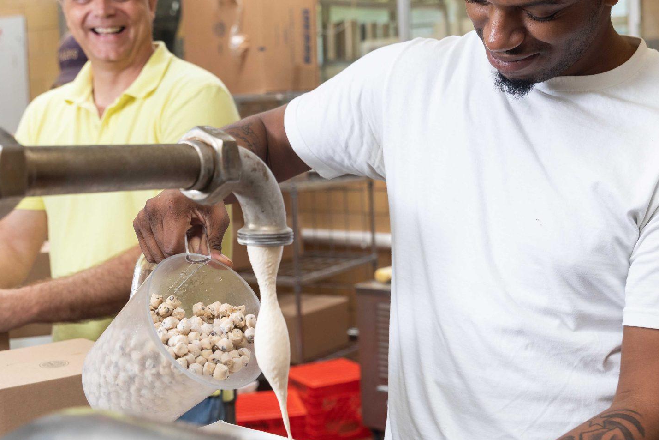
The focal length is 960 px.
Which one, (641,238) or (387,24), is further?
(387,24)

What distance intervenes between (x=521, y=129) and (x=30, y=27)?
4046 millimetres

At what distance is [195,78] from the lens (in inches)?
72.7

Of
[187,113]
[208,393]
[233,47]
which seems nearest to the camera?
[208,393]

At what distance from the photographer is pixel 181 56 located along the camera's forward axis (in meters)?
4.79

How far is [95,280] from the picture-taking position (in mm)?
1492

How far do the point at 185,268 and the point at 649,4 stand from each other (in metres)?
3.68

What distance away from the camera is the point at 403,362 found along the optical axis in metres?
1.24

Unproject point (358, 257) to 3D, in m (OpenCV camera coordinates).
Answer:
(0.14, 0.19, 4.80)

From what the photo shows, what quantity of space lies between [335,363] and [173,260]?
2.88 meters

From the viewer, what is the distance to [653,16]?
4206 mm

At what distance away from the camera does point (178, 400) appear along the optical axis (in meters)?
0.99

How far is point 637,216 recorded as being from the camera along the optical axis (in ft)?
3.47

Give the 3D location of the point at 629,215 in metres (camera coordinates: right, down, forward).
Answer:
(0.33, -0.01, 1.06)

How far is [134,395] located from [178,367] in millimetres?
72

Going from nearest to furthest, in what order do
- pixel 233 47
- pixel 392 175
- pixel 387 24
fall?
pixel 392 175 < pixel 233 47 < pixel 387 24

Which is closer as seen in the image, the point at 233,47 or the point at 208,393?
the point at 208,393

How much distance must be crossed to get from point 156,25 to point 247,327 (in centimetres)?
394

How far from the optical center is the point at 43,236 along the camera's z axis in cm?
199

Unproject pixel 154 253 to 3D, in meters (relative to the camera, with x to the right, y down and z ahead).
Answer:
(-0.18, 0.03, 1.02)

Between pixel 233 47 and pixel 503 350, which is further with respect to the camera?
pixel 233 47

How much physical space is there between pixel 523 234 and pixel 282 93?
3.25 m

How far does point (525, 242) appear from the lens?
111 centimetres
